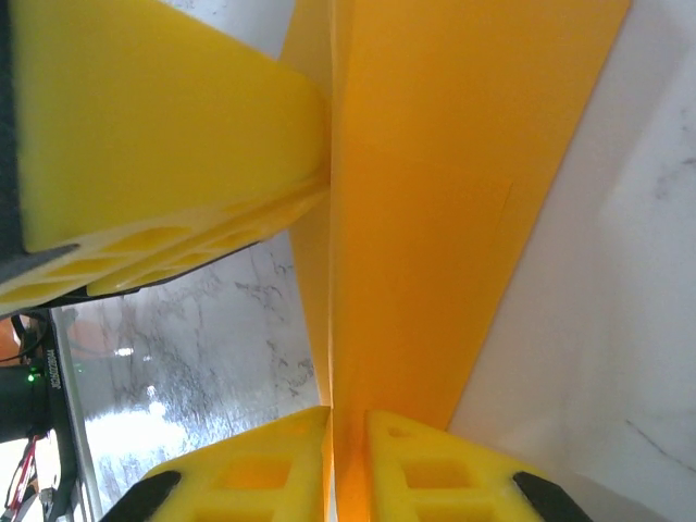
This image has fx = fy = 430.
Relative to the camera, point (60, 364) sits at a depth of 13.7 inches.
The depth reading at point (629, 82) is 2.7 inches.
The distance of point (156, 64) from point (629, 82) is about 2.8 inches.
